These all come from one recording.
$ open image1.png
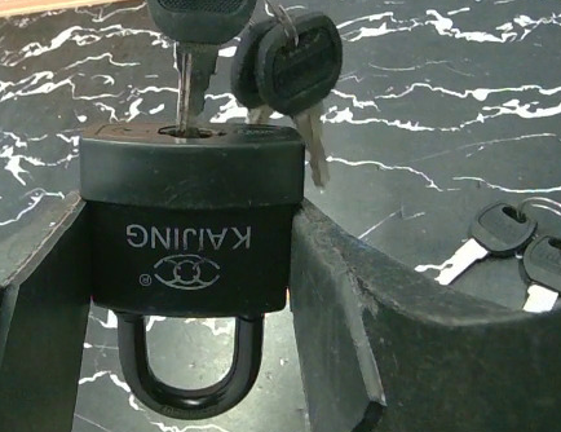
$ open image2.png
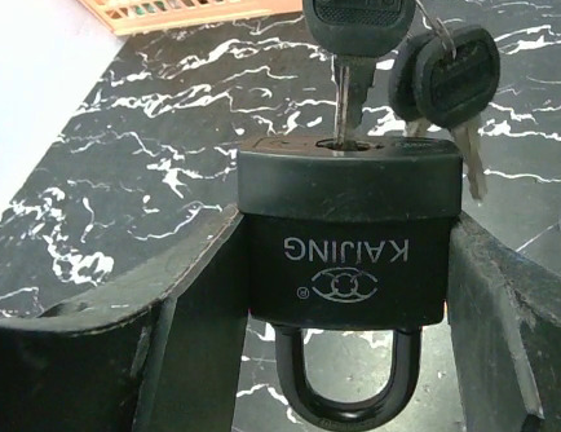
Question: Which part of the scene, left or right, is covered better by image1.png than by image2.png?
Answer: right

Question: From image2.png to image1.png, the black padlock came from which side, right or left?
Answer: right

